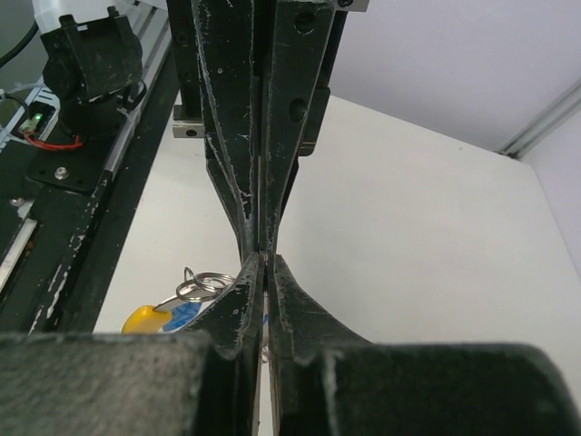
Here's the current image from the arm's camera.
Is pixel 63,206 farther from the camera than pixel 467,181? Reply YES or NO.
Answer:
NO
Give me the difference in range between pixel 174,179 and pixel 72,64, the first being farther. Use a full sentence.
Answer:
Along the optical axis, pixel 174,179 is offset behind pixel 72,64 by 12.3 centimetres.
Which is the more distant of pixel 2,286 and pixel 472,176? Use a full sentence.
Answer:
Between pixel 2,286 and pixel 472,176, the greater distance from the camera belongs to pixel 472,176.
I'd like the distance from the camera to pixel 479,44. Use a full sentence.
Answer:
The range from the camera to pixel 479,44 is 69.2 centimetres.
